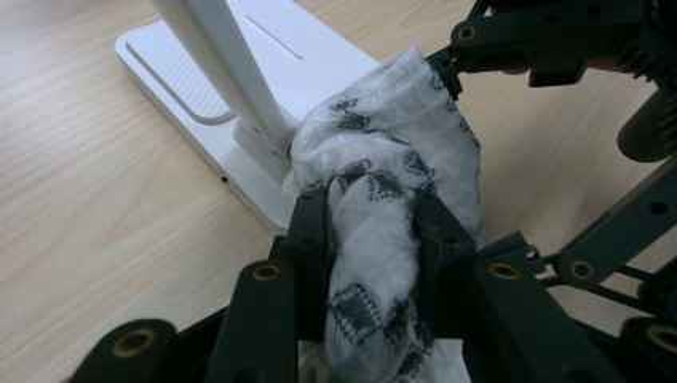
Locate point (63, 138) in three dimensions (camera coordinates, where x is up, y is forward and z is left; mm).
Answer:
(29, 184, 147)

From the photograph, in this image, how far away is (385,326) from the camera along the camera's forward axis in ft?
0.227

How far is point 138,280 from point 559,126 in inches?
10.09

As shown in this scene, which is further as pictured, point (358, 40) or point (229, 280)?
point (358, 40)

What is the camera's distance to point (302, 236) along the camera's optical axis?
0.078m

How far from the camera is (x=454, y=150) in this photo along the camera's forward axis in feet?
0.335

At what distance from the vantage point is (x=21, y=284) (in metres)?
0.143

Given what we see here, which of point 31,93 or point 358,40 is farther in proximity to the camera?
point 358,40

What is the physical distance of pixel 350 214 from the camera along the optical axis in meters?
0.084

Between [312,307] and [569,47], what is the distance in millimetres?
120

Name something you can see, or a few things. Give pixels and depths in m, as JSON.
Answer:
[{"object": "white desk lamp", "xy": [232, 88], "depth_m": 0.102}]

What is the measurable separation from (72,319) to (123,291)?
0.020 metres

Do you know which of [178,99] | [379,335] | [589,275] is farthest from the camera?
[178,99]

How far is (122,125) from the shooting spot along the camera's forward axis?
192mm

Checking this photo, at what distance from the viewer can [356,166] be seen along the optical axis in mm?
93

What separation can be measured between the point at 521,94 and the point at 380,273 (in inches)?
8.60

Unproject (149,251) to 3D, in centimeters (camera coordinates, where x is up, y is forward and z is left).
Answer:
(-2.7, 15.5, 8.4)

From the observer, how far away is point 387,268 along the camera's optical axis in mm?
74
